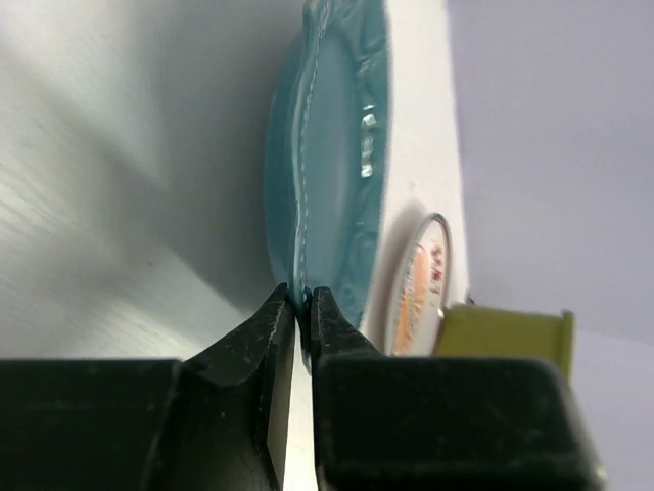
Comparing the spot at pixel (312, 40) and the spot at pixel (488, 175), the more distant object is the spot at pixel (488, 175).
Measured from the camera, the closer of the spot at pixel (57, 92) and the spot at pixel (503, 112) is the spot at pixel (57, 92).
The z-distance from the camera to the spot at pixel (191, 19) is fifteen centimetres.
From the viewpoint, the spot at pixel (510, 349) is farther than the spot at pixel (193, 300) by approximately twenty-eight centimetres.
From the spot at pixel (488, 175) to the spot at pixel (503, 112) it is twelve centimetres.
